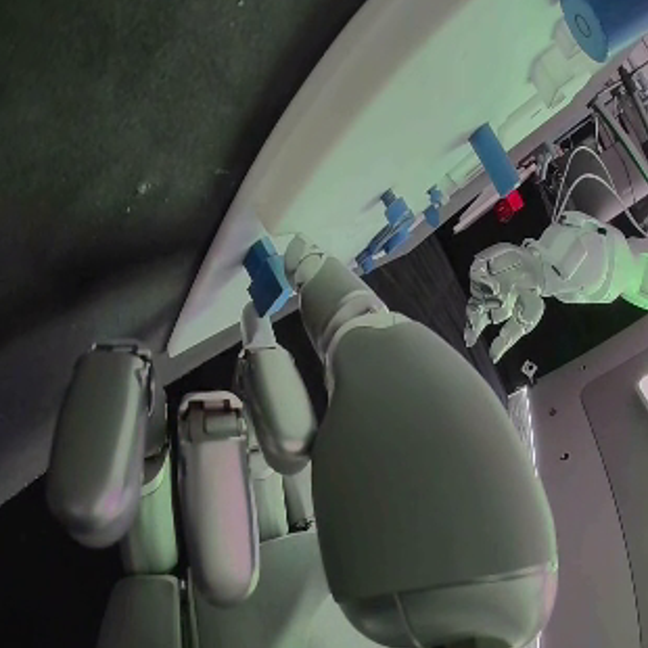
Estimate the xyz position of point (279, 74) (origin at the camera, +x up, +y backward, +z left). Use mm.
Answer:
(56, -68, 13)

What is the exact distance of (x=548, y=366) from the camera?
2307mm

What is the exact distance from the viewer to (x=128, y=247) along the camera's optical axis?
0.078 meters

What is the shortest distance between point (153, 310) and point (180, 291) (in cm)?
1.5

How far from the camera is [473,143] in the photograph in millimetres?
145

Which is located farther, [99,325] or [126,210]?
[99,325]

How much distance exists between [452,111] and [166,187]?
4.40 inches

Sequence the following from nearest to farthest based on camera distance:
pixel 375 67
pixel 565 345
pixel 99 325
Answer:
pixel 375 67 → pixel 99 325 → pixel 565 345

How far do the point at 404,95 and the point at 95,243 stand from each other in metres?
0.096

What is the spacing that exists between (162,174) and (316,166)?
0.148 ft

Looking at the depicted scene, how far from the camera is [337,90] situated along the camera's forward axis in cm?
7.1

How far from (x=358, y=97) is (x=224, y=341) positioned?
24.3 centimetres

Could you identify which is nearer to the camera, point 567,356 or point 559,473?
point 559,473

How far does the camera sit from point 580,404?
5.802ft

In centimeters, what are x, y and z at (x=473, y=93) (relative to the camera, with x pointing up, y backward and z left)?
(7.9, -9.5, -6.1)

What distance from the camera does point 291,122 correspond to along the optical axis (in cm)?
8.1

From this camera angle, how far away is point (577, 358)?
7.115 feet

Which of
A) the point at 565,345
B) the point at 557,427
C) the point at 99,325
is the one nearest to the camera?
the point at 99,325

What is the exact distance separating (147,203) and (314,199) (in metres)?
0.057

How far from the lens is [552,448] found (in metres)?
1.687

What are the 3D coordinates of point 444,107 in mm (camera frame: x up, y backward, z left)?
(70, -94, -46)

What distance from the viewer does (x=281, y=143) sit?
84 mm
